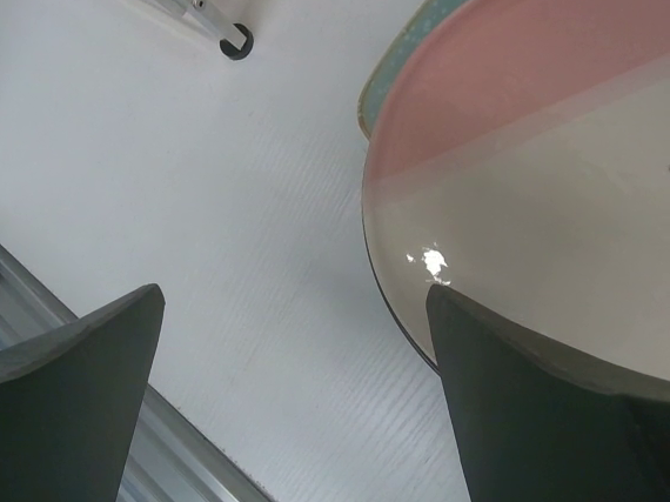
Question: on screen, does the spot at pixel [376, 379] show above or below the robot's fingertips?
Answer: The spot at pixel [376, 379] appears below the robot's fingertips in the image.

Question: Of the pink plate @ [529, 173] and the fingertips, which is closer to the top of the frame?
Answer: The pink plate @ [529, 173] is nearer the top of the frame than the fingertips.

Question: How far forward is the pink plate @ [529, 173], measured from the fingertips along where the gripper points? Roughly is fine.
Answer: 0.07 m ahead.

